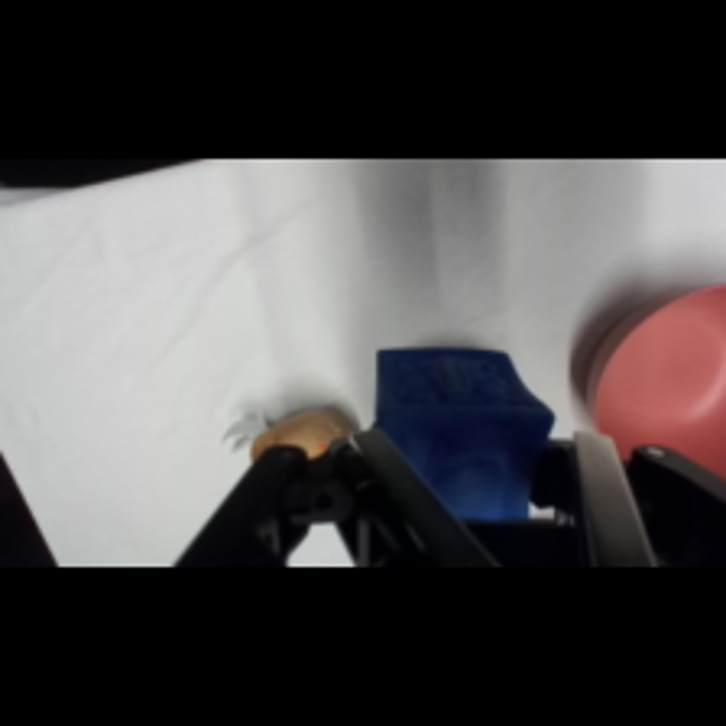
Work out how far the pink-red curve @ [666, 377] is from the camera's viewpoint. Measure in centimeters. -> Estimated at 35.6 cm.
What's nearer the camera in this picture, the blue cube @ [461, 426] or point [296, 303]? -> the blue cube @ [461, 426]
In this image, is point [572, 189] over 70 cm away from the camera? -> nope
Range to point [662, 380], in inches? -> Point [662, 380] sits about 14.1 in away.
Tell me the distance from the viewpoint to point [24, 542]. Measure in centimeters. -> Approximately 51.6 cm.
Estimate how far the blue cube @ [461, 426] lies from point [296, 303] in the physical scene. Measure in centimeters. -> Looks like 28.4 cm.
